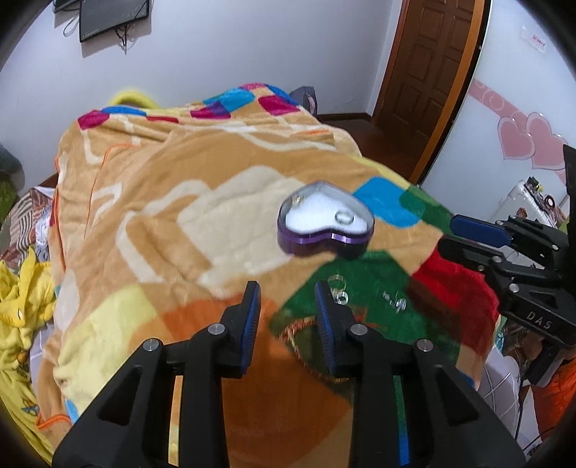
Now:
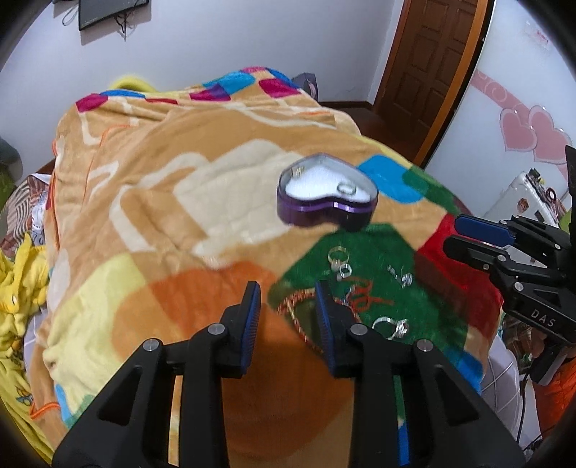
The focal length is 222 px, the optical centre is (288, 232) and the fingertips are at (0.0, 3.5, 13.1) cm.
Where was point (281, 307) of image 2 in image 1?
[282, 335]
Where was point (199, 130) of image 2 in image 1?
[200, 156]
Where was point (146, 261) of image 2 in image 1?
[155, 293]
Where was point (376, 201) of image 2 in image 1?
[372, 229]
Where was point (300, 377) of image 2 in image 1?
[300, 397]
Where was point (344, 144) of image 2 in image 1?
[343, 168]
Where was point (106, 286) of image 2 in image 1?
[118, 315]
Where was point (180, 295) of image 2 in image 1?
[189, 325]
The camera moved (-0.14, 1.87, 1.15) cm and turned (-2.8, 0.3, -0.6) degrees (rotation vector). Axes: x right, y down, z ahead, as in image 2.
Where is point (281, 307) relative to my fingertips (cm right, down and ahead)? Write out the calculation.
Same point in image 1: (282, 335)
Lens distortion: too large to triangulate
Estimated depth: about 15.2 cm
Right of the camera: about -0.5 cm
Down from the camera: about 5.4 cm
Offset = (right, down, depth) - fingertips = (-0.5, 5.4, 15.2) - (0.0, 3.5, 13.1) = (-0.5, 1.9, 2.1) cm
Between the fingers? no
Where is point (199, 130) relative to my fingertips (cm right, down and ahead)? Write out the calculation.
Same point in image 1: (200, 156)
Lens distortion: too large to triangulate
Estimated depth: about 26.9 cm
Right of the camera: about -12.5 cm
Down from the camera: about -14.2 cm
Offset = (right, down, depth) - fingertips = (-12.5, -14.2, 26.9) - (0.0, 3.5, 13.1) = (-12.5, -17.7, 13.8) cm
Between the fingers? no
